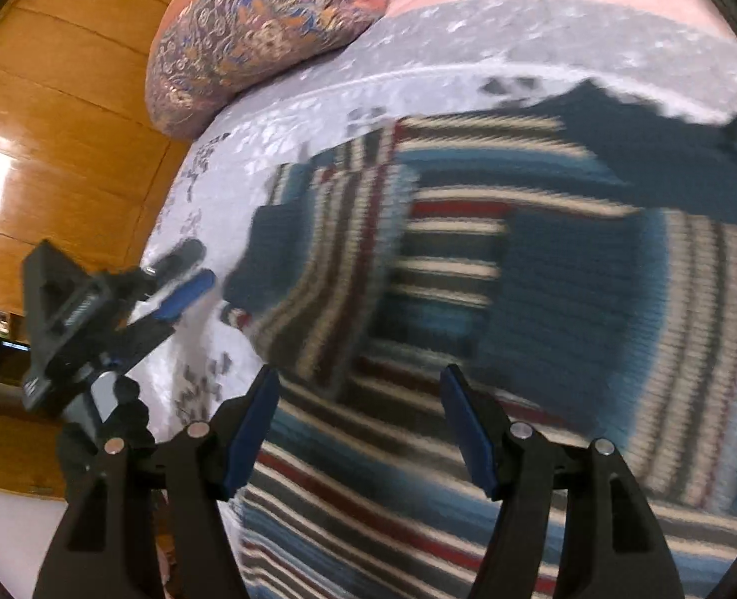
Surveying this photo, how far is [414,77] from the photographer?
0.718ft

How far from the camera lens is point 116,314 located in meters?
0.131

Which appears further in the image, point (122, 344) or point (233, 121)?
point (233, 121)

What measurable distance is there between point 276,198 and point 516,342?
249 millimetres

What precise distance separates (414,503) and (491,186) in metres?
0.187

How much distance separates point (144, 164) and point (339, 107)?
63.10 inches

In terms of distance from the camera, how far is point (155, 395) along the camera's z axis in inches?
15.95

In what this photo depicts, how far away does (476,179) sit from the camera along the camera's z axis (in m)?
0.162

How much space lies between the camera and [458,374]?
0.335ft

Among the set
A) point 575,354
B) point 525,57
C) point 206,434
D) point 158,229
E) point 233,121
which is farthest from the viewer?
point 158,229

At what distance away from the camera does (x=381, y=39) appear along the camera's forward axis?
0.258m

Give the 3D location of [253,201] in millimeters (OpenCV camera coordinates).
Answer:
(-129, -110, 318)

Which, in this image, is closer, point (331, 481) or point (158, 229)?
point (331, 481)

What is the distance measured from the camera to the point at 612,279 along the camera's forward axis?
113 millimetres

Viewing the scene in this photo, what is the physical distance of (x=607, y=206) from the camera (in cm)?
11.8

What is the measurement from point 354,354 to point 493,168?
14.1 cm

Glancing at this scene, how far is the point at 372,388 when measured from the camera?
0.177 m

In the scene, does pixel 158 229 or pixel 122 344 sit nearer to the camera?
pixel 122 344

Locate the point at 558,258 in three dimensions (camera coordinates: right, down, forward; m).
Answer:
(0.094, -0.020, 0.130)

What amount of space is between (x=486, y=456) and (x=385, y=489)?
0.119 meters

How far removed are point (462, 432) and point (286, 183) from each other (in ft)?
0.880

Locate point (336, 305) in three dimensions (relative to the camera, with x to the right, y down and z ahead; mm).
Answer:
(-21, 4, 200)

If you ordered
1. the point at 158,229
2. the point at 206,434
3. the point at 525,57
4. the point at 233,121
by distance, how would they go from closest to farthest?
the point at 206,434 < the point at 525,57 < the point at 233,121 < the point at 158,229
